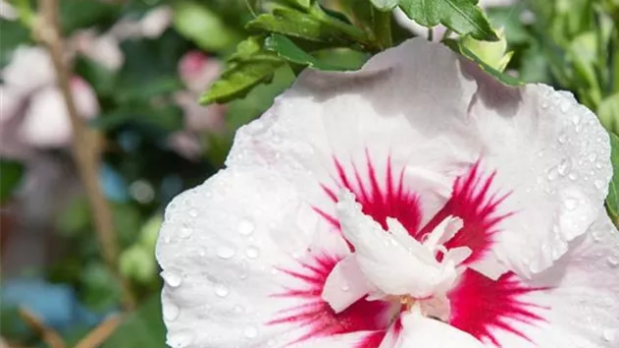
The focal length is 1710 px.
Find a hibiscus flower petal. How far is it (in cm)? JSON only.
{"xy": [567, 336], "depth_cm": 35.8}
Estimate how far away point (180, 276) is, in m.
0.356
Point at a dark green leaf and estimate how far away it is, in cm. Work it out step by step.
Pixel: (308, 28)
Edge pixels: (250, 21), (367, 36)
Span in the image = √((367 - 250)² + (36 - 21)²) = 118 px
Actual span ≈ 2.6 cm
Depth = focal length · actual span / span in the image = 1710 · 2.6 / 118 = 37.7 cm
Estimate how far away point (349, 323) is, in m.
0.376
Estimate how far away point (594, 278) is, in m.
0.360
